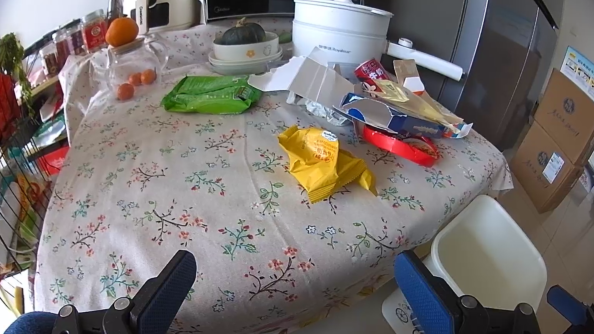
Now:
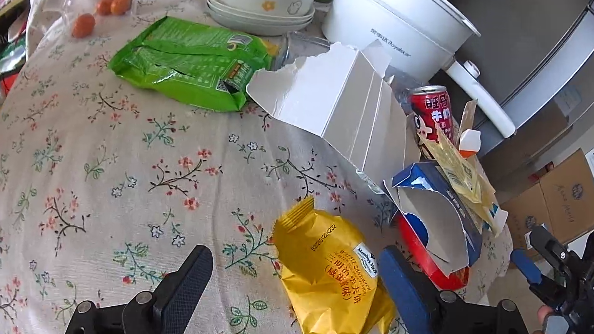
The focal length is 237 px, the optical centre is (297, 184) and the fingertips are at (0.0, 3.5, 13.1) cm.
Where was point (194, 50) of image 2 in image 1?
[213, 88]
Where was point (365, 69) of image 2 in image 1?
[313, 64]
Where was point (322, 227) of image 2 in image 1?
[304, 134]
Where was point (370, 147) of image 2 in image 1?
[321, 92]
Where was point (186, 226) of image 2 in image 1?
[229, 159]
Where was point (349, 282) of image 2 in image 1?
[326, 154]
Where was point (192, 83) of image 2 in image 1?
[219, 99]
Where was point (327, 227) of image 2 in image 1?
[305, 132]
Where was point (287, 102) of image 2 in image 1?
[269, 85]
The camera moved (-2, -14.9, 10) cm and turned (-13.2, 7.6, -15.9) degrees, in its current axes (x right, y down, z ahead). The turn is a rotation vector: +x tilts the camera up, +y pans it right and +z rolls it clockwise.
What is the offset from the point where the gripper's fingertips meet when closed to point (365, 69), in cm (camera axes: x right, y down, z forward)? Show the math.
In image 1: (313, 64)
Lens distortion: too large to triangulate
Depth ≈ 19.4 cm
Right of the camera ≈ 6.3 cm
Down from the camera ≈ -10.6 cm
Offset = (right, down, depth) − fingertips = (6.3, -10.6, 19.4) − (0.0, 3.5, 13.1) = (6.3, -14.1, 6.3) cm
Would the fingertips close on that exact spot? no
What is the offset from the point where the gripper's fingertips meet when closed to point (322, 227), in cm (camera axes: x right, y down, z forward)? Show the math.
In image 1: (304, 134)
Lens distortion: small
Corrected for the turn = (304, 134) rotated by (13.2, -7.6, 15.9) degrees = (295, 73)
Disparity in y = 73 − 227 = -154 px
Pixels from centre = 73 − 184 = -111 px
Depth = (focal length × move down − pixels from centre × move ahead) / disparity = (237 × (-14.9) − (-111) × 10) / (-154) = (-3531.3 − (-1110)) / (-154) = -2421.3 / (-154) = 15.7 cm
Right of the camera = (x − centre x) × depth / focal length = (322 − 297) × 15.7 / 237 = 1.7 cm
Down from the camera = (y − centre y) × depth / focal length = (227 − 184) × 15.7 / 237 = 2.8 cm
Offset = (right, down, depth) − fingertips = (1.7, 2.8, 15.7) − (0.0, 3.5, 13.1) = (1.7, -0.7, 2.6) cm
Would the fingertips close on that exact spot? no
